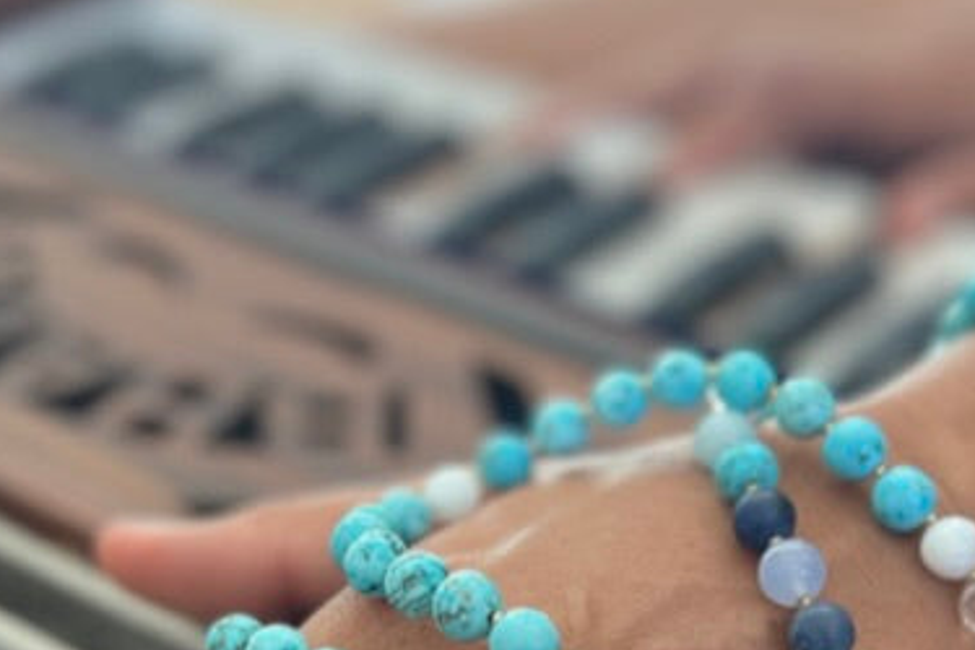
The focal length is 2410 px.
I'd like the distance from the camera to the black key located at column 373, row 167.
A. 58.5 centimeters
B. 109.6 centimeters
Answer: A
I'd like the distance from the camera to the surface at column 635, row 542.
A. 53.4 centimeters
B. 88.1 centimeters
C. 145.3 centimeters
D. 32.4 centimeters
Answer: D
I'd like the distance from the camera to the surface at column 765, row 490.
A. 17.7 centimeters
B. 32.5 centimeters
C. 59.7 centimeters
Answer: B
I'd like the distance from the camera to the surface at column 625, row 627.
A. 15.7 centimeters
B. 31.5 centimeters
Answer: B
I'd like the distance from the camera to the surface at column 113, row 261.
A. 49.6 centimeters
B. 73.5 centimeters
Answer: A
